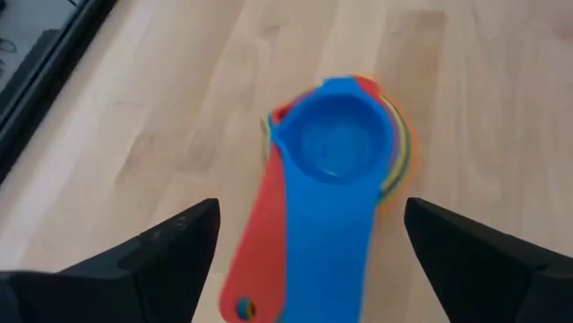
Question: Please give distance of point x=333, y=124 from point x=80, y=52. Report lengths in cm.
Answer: 30.2 cm.

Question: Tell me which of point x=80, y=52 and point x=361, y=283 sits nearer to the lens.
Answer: Point x=361, y=283.

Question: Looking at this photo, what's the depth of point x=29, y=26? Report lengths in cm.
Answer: 178.1 cm.

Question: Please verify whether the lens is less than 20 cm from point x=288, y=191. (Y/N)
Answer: Y.

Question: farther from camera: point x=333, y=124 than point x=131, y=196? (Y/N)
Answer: N.

